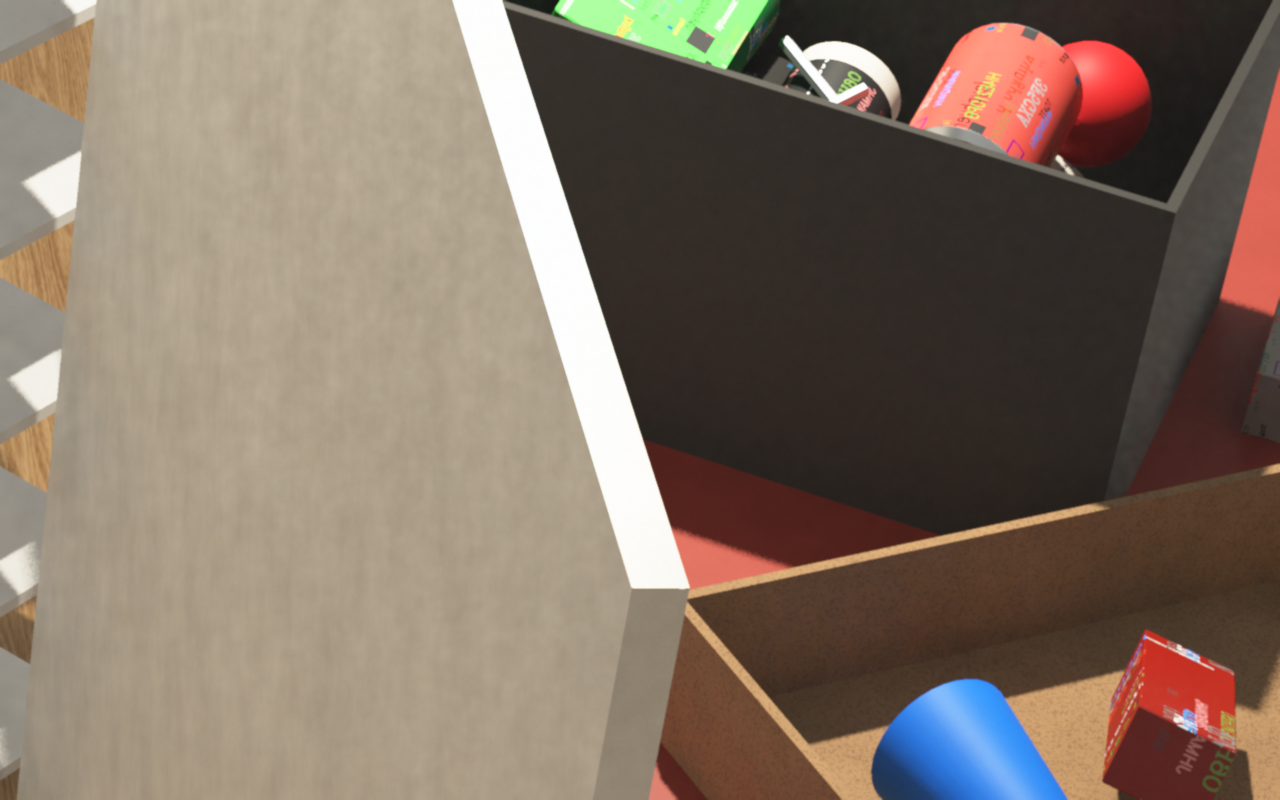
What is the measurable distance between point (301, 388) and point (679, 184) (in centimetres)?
23.4

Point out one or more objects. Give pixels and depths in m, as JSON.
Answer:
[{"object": "ball", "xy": [1106, 105], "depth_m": 2.500}]

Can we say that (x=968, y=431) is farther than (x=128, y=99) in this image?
No

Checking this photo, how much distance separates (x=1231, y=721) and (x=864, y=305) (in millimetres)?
317

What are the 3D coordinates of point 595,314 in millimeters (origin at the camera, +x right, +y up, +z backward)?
(-16, 31, -1742)

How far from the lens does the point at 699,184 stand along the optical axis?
2.362 metres

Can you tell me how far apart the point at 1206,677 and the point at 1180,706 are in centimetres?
10.0

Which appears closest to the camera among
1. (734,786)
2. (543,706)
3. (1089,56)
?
(543,706)

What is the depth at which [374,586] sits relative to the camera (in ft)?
6.770

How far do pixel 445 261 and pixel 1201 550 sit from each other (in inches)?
23.31

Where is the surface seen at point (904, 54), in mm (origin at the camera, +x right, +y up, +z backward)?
(145, 190, -2628)

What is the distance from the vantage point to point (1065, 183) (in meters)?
2.293

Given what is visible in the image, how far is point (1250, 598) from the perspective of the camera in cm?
240.6

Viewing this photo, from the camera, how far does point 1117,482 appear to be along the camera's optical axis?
2412mm

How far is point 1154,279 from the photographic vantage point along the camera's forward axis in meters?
2.303

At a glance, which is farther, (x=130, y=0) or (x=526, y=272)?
(x=130, y=0)

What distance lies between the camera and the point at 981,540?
7.513ft

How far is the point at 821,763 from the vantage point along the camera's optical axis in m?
2.122
